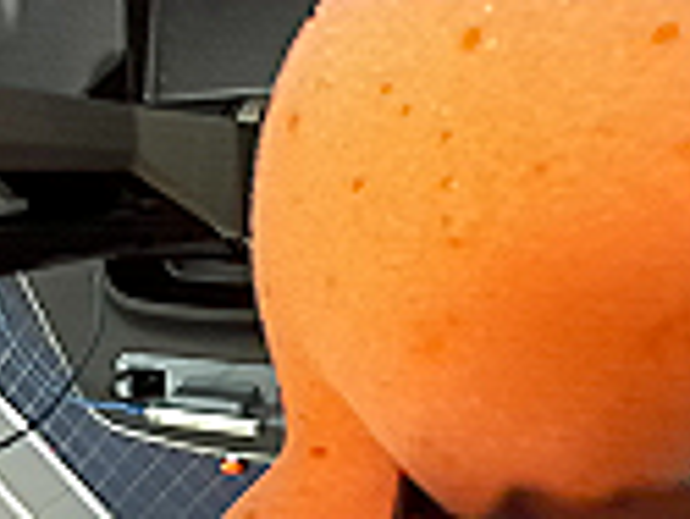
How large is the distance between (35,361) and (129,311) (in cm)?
49.6

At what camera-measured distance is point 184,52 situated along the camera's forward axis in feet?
1.506

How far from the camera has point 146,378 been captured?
46.2 centimetres

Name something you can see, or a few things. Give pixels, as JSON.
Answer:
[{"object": "sponge", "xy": [538, 251]}]

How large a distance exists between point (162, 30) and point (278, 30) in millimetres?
119

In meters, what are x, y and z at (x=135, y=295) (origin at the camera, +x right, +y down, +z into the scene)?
(-0.185, 0.032, 0.436)

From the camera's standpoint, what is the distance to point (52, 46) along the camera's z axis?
466 millimetres

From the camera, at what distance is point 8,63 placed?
48.3cm

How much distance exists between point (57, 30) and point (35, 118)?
0.361 metres

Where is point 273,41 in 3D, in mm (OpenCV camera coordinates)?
(-64, -195, 434)

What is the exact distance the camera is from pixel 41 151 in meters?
0.183

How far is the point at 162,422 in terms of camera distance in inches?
17.40

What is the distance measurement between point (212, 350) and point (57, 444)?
60.1cm

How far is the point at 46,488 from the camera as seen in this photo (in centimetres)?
87.4

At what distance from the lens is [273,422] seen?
1.360 feet
